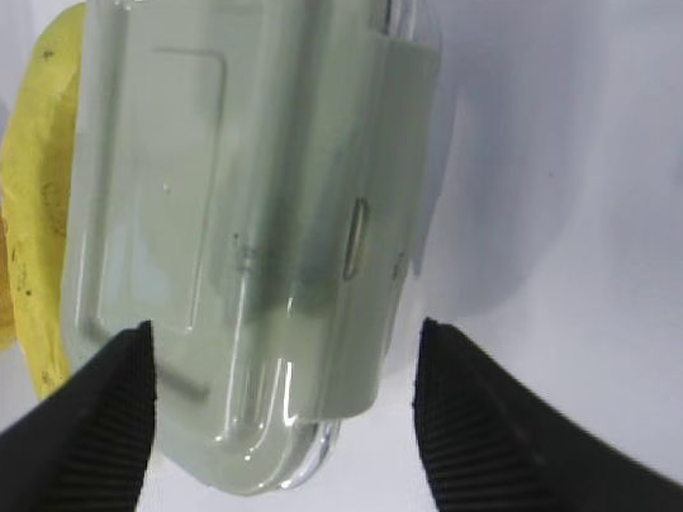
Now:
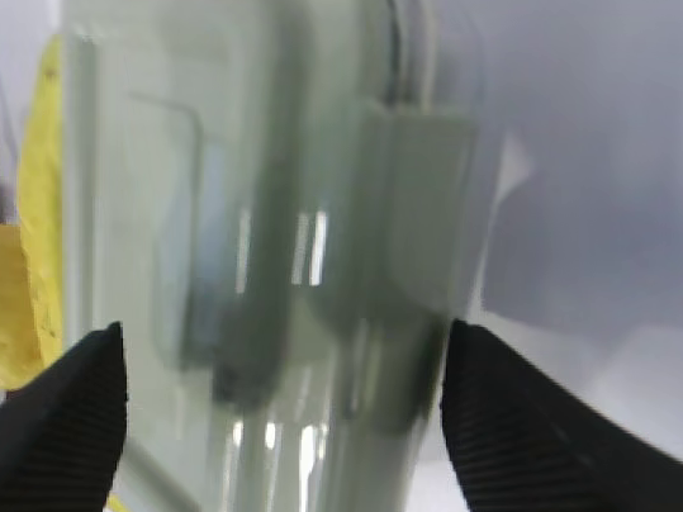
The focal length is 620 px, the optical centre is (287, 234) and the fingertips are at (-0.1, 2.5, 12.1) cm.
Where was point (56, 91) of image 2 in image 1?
[56, 65]
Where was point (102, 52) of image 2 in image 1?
[131, 14]
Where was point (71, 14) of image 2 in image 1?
out of view
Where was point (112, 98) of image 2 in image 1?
[138, 54]
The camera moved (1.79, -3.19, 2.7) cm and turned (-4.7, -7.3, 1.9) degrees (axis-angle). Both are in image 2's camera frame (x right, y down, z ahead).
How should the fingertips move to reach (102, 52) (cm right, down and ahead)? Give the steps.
In image 1: (131, 14)
Lens distortion: small
With the camera's turn undone = (131, 14) rotated by (4.7, 7.3, -1.9) degrees = (201, -35)
Shift in x = 201 - 102 = 99 px
Pixels from centre = 201 - 287 = -86 px
Depth = (focal length * move right - pixels from centre * move ahead) / shift = (620 * 1.79 - (-86) * 2.7) / 99 = (1109.8 - (-232.2)) / 99 = 1342 / 99 = 13.6 cm
Right of the camera = (x - centre x) * depth / focal length = (102 - 287) * 13.6 / 620 = -4.1 cm
Down from the camera = (y - centre y) * depth / focal length = (52 - 234) * 13.6 / 620 = -4.0 cm
Offset = (right, down, depth) - fingertips = (-4.1, -4.0, 13.6) - (-0.1, 2.5, 12.1) = (-4.0, -6.5, 1.5) cm
If I closed now, would that point be between the fingertips? no
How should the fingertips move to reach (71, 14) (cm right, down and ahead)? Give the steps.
In image 1: out of view, so can't triangulate
Estimated depth ~ 14.1 cm
Right of the camera = (x - centre x) * depth / focal length = (71 - 287) * 14.1 / 620 = -4.9 cm
Down from the camera = (y - centre y) * depth / focal length = (14 - 234) * 14.1 / 620 = -5.0 cm
Offset = (right, down, depth) - fingertips = (-4.9, -5.0, 14.1) - (-0.1, 2.5, 12.1) = (-4.8, -7.5, 2.0) cm
If I closed now, would that point be between the fingertips? no
